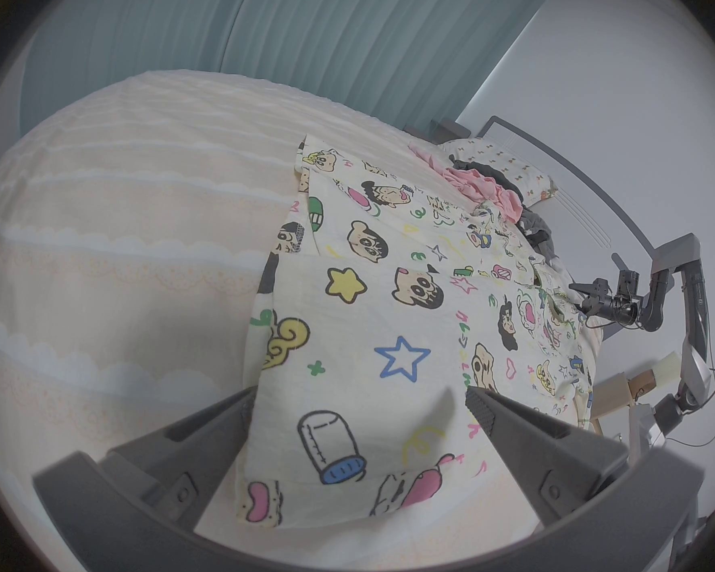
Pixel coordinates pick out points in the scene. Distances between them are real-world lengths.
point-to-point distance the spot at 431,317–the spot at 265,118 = 41.9 centimetres
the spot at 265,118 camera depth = 29.7 centimetres
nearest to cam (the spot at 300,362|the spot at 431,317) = The spot at 300,362
